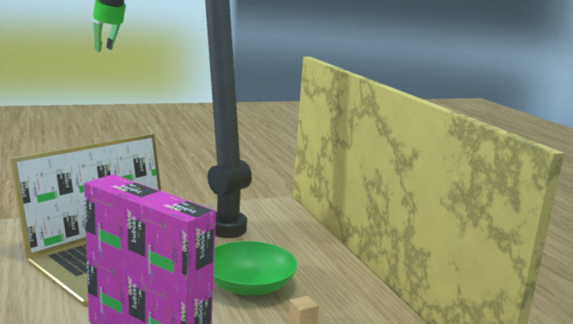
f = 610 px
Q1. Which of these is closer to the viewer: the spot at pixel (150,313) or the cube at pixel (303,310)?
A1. spot at pixel (150,313)

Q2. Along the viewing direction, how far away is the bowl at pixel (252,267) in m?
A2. 1.2

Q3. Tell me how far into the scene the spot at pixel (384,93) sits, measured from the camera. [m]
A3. 1.2

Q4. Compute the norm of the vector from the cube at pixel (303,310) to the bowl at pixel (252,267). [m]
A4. 0.2

